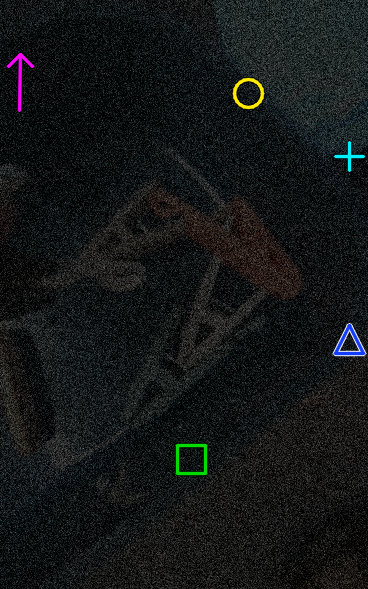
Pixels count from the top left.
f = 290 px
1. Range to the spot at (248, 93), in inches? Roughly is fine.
4
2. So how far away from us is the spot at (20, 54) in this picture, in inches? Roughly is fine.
5
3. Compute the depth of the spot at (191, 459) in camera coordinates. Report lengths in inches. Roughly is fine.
4
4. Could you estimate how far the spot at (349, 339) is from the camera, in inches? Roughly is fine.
4
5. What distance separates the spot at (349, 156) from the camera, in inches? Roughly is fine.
7
